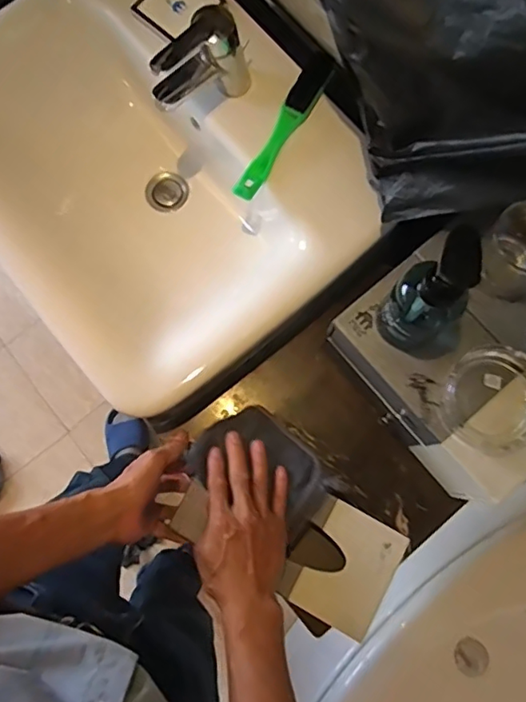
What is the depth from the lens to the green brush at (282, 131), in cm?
65.8
